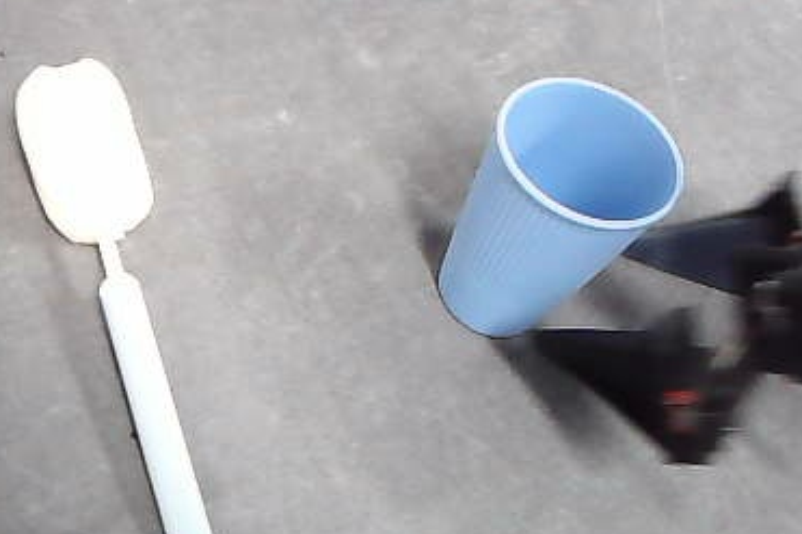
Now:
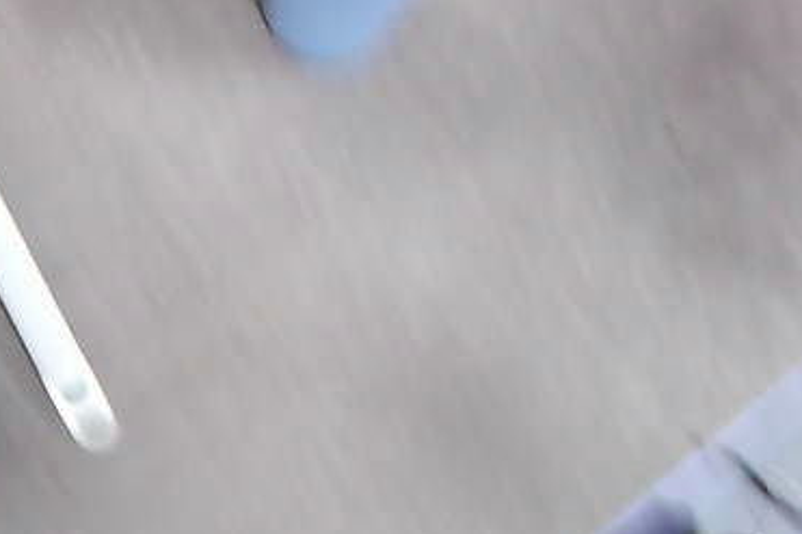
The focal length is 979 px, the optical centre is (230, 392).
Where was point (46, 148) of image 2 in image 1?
[223, 378]
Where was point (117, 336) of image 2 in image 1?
out of view
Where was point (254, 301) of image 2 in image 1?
out of view
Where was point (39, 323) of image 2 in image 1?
out of view
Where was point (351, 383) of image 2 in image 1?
out of view
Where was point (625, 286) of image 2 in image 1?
out of view
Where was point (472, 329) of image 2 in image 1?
out of view
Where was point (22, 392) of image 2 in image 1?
out of view
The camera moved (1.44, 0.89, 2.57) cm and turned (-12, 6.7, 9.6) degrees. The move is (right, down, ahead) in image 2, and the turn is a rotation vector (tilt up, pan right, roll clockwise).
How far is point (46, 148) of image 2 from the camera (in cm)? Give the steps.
In image 1: (223, 378)
Lens distortion: small
Corrected for the turn = (223, 378) rotated by (12, -6.7, -9.6) degrees = (86, 180)
Shift in x = 86 − 46 = 40 px
Pixels from centre = 86 − 230 = -144 px
Depth = (focal length × move right − pixels from centre × move ahead) / shift = (979 × 1.44 − (-144) × 2.57) / 40 = (1409.76 − (-370.08)) / 40 = 1779.84 / 40 = 44.5 cm
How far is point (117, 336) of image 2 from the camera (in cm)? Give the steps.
In image 1: out of view, so can't triangulate
Estimated depth ≈ 40.8 cm
